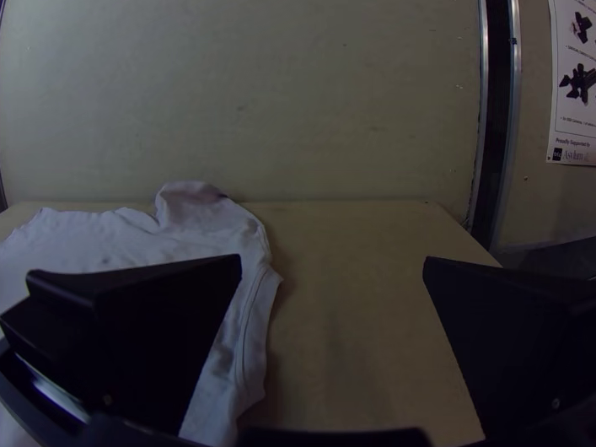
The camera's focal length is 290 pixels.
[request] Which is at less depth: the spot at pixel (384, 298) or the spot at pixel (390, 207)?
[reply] The spot at pixel (384, 298).
